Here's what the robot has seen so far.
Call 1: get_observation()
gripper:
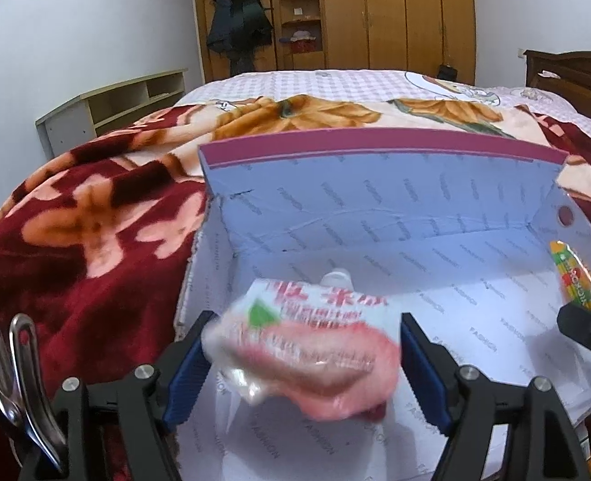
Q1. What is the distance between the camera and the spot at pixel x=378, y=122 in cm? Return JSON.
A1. {"result_cm": 47.6}

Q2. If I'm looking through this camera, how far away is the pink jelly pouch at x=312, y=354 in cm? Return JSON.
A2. {"result_cm": 8.1}

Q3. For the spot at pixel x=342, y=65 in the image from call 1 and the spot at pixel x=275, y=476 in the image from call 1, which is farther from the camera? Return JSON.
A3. {"result": "spot at pixel x=342, y=65 in the image from call 1"}

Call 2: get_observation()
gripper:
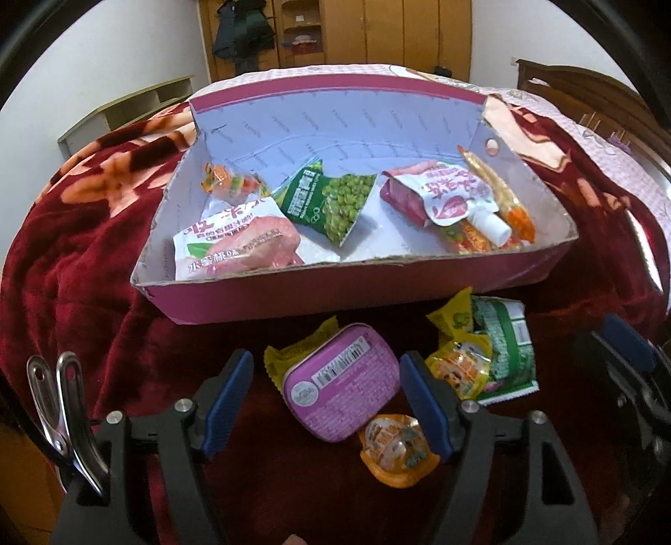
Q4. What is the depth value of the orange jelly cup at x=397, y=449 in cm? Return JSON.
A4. {"result_cm": 10.3}

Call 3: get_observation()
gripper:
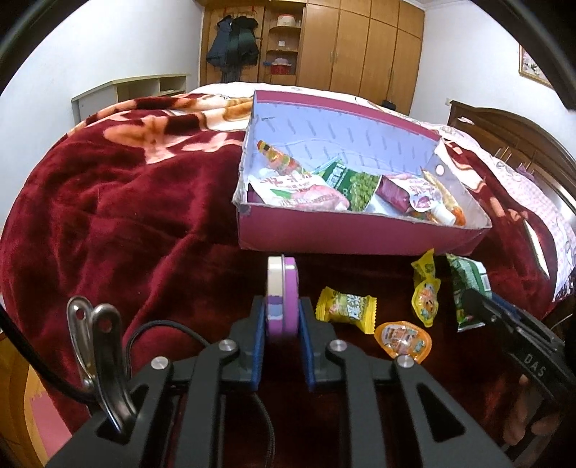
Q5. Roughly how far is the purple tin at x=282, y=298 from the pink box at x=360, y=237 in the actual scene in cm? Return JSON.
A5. {"result_cm": 8.9}

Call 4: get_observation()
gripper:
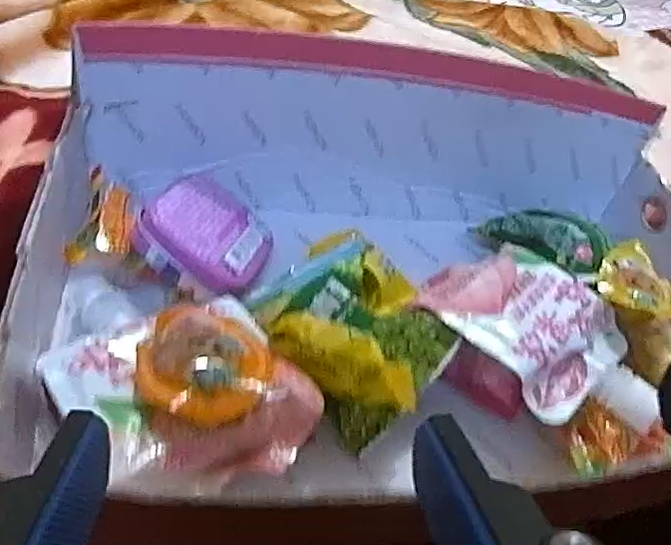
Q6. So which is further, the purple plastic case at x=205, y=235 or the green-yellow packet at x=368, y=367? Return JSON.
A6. {"result": "purple plastic case"}

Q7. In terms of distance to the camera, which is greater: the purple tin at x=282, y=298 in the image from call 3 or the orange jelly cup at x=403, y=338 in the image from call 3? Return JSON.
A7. {"result": "orange jelly cup"}

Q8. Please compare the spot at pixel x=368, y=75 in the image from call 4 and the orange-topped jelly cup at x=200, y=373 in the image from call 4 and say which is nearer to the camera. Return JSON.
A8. {"result": "orange-topped jelly cup at x=200, y=373 in the image from call 4"}

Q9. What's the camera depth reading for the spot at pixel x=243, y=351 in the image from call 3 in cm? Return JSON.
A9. {"result_cm": 7.7}

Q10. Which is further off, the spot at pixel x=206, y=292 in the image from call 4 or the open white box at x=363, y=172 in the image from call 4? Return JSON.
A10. {"result": "open white box at x=363, y=172 in the image from call 4"}

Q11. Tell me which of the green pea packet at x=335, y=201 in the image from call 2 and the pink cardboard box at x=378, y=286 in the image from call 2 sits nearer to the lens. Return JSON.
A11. {"result": "pink cardboard box"}

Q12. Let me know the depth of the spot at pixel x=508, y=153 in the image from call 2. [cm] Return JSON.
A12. {"result_cm": 16.8}

